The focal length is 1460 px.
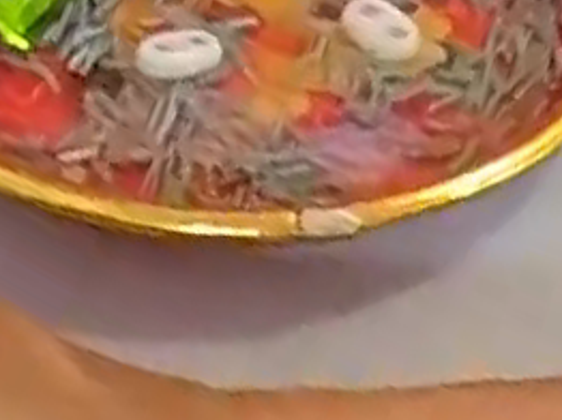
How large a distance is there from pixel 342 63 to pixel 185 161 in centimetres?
5.3

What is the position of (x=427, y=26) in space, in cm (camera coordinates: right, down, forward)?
(3.9, -4.9, 38.8)

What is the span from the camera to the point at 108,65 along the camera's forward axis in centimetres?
36.2

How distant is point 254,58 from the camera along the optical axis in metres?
0.371

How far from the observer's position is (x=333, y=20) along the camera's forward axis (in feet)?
1.258

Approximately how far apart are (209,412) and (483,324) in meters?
0.123

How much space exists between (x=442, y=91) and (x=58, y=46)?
98 millimetres

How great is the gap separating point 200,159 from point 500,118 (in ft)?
0.254

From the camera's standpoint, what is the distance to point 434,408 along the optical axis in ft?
0.836

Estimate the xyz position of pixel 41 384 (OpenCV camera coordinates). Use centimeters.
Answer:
(-3.6, 2.6, 22.3)

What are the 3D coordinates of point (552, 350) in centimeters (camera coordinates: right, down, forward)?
(6.2, 3.2, 34.2)

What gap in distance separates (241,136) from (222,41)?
32mm

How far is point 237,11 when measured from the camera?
0.382 m

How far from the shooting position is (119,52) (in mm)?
364

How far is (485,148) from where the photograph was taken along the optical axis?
360 millimetres

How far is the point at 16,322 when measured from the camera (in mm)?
230

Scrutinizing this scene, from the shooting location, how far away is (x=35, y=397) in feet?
0.726
